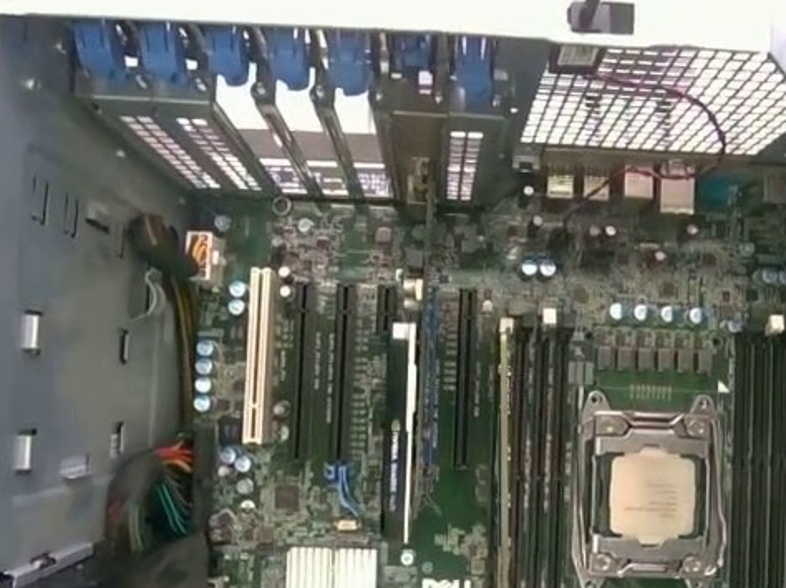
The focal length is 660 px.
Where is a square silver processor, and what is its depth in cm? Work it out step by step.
Pixel: (649, 499)
Endpoints: (648, 576), (651, 412)
Apparent size = √((651 − 648)² + (576 − 412)²) = 164 px
Real size ≈ 8.3 cm
Depth = focal length × real size ÷ apparent size = 660 × 8.3 ÷ 164 = 33.4 cm
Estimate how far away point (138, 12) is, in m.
0.18
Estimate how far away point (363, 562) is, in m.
0.32
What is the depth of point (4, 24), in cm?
18.7
